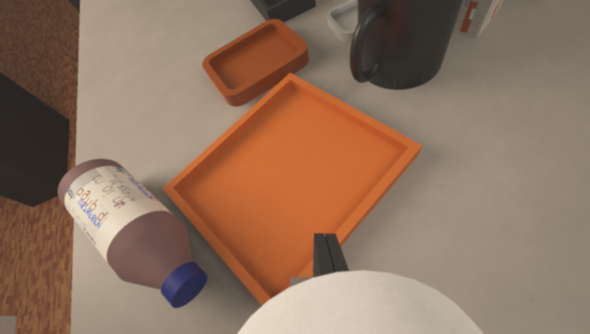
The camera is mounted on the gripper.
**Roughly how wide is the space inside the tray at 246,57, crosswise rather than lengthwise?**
around 7.0 cm

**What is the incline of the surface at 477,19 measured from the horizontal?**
around 90 degrees

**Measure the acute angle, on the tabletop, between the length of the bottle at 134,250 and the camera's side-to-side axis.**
around 39 degrees

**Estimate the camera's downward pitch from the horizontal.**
around 59 degrees

